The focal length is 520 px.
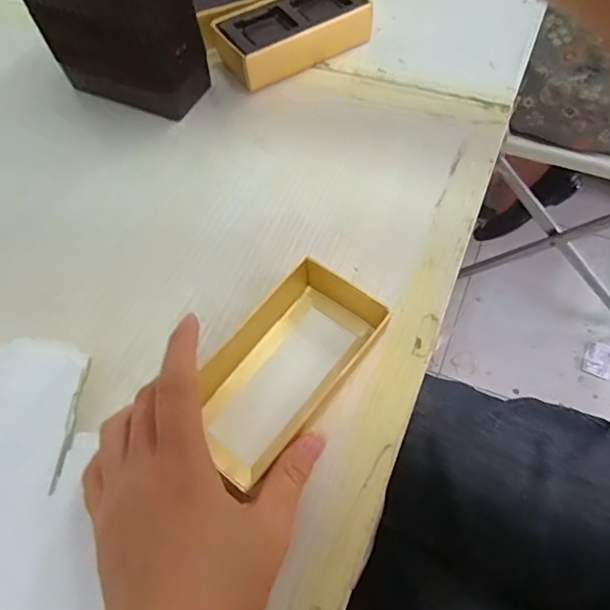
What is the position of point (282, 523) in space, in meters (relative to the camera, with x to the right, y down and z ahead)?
(-0.009, 0.093, 0.223)

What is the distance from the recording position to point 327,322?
0.991ft

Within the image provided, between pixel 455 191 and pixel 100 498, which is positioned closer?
pixel 100 498

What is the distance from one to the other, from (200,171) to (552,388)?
2.879ft

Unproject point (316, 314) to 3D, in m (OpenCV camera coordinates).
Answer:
(0.007, 0.006, 0.304)

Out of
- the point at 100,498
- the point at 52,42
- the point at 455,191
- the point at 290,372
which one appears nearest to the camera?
the point at 100,498

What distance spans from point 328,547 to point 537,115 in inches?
26.74

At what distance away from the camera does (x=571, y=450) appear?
388 mm

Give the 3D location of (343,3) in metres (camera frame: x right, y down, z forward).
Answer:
(0.031, -0.239, 0.412)

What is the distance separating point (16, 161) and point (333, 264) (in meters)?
0.260

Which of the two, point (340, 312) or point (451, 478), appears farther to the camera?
point (451, 478)

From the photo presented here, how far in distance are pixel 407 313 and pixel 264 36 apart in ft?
0.818

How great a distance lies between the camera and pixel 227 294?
319 millimetres

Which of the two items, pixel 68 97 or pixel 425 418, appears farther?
pixel 68 97

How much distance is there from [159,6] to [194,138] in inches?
3.65

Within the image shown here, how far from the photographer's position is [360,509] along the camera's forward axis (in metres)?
0.253

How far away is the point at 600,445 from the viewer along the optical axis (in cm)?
40.5

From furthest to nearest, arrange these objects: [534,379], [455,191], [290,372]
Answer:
[534,379] > [455,191] > [290,372]

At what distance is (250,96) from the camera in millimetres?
408

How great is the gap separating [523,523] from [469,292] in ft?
2.604

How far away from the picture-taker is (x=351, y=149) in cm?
37.8

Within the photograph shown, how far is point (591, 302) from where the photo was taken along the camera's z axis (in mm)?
1076

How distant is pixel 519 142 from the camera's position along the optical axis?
0.763 meters
